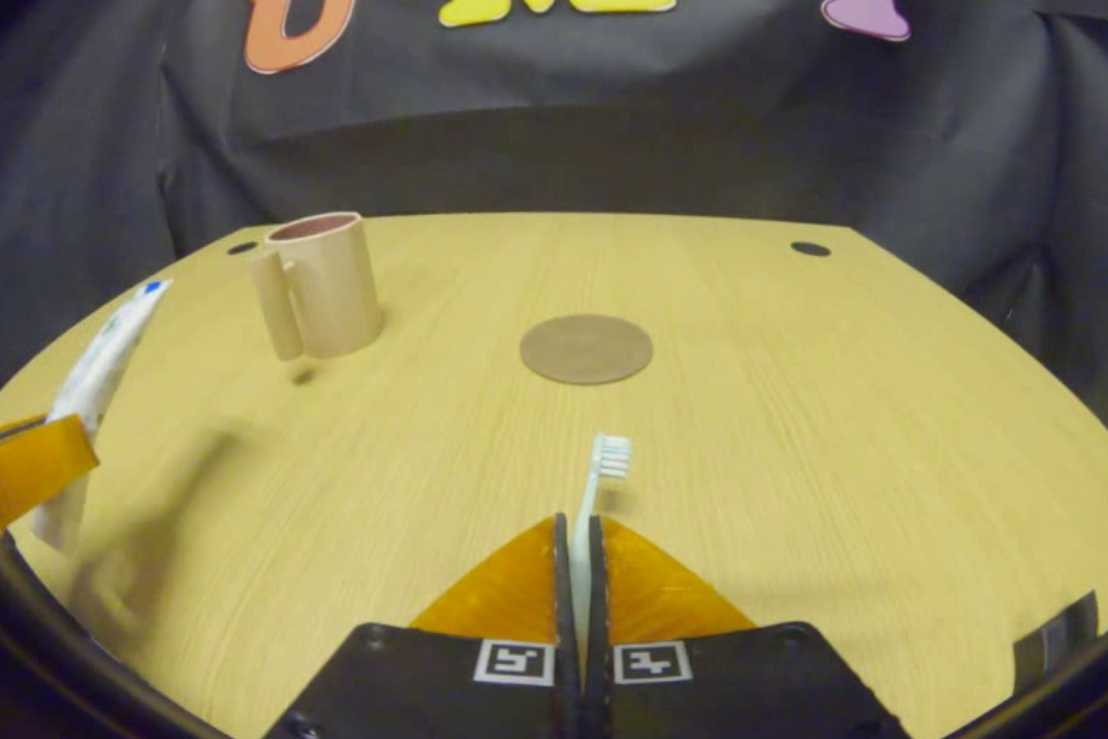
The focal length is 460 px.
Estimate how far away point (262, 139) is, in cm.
63.4
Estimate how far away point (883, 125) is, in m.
0.561
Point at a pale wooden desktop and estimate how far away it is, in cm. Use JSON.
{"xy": [879, 411], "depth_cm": 26.6}
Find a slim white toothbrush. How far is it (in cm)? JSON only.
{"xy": [606, 462], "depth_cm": 18.4}
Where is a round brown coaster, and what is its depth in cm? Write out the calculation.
Location: (587, 349)
Edge pixels: (520, 349), (653, 349)
Size in the image = 653 - 520 = 133 px
Real size ≈ 10.0 cm
Depth = focal length * real size / size in the image = 460 * 10.0 / 133 = 34.6 cm
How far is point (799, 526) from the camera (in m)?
0.188
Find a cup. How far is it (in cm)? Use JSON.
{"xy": [325, 283], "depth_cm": 29.9}
